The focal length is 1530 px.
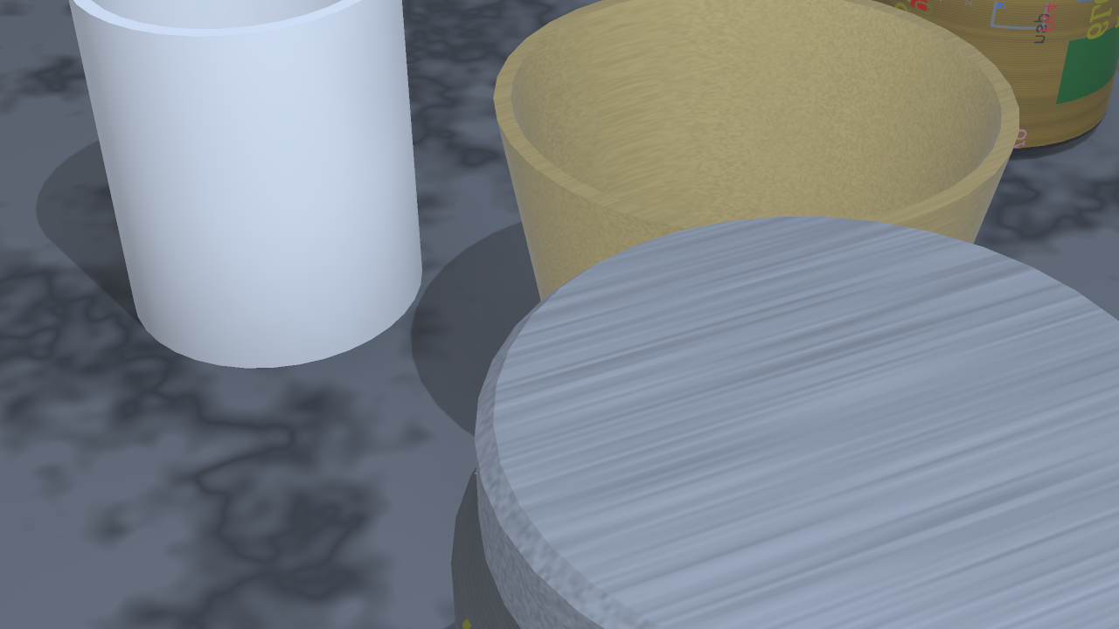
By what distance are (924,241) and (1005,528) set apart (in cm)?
4.8

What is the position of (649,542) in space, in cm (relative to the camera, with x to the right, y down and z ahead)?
(0.8, 2.1, 14.3)

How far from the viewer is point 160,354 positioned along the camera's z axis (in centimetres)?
33.2

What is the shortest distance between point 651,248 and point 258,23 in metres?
0.193

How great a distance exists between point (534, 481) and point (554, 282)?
0.385ft

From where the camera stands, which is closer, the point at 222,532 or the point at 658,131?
the point at 222,532

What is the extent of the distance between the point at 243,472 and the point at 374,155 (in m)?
0.069

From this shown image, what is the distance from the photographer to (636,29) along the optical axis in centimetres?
30.0

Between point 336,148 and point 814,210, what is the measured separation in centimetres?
9.8

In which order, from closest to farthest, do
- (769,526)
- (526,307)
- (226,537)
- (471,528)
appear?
1. (769,526)
2. (471,528)
3. (226,537)
4. (526,307)

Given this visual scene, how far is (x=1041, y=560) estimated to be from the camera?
0.141 metres

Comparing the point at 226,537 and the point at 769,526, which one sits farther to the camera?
the point at 226,537

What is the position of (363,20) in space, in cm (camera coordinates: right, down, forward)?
(-3.8, -5.7, 29.6)

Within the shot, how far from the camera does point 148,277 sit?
1.065ft

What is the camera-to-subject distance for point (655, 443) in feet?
0.506

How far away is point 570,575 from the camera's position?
0.461 feet

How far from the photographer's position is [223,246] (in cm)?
31.0

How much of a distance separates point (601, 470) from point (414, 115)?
0.909 ft

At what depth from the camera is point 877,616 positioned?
0.445 feet

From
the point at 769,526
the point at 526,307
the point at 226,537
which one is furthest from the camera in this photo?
the point at 526,307

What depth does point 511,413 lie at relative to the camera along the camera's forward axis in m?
0.158

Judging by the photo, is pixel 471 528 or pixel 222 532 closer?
pixel 471 528

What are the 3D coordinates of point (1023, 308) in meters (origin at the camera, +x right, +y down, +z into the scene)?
(0.052, -0.001, 0.172)
